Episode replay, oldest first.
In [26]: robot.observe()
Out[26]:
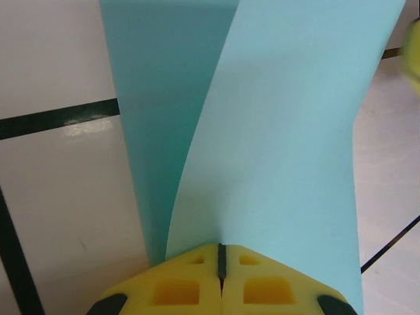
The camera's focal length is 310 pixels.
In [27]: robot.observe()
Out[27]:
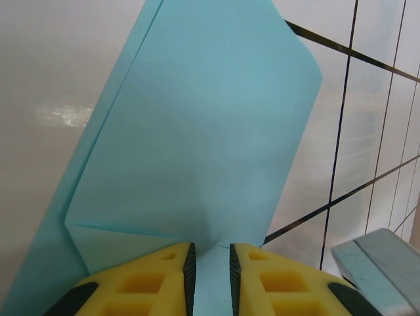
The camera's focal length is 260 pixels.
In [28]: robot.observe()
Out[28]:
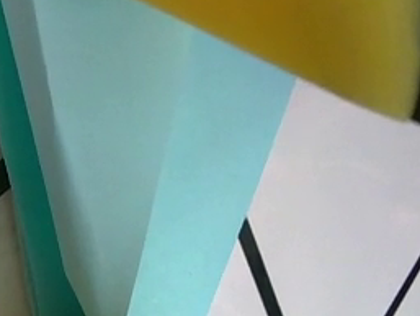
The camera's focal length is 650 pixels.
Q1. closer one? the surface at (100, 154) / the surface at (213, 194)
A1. The surface at (100, 154).

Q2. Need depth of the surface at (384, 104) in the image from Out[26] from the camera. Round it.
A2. 0.15 meters.

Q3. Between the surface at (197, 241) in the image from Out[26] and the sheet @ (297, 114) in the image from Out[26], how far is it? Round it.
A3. 0.06 meters.

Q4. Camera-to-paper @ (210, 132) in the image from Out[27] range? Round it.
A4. 0.09 meters.

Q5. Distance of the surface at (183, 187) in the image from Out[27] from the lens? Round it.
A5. 0.09 meters.

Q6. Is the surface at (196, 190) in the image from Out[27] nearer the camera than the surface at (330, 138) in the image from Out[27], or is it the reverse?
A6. The surface at (196, 190) in the image from Out[27].

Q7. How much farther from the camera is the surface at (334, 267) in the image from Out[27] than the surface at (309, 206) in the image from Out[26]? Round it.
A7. 0.09 meters.

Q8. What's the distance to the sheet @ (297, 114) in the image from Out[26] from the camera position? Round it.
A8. 0.11 meters.

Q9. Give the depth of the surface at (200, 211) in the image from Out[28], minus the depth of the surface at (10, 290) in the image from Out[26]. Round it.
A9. 0.05 meters.

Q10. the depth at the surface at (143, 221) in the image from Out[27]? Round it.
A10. 0.08 meters.

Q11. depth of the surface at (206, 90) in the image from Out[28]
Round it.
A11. 0.11 meters.

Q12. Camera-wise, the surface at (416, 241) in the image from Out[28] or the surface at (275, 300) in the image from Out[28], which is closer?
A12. The surface at (275, 300) in the image from Out[28].

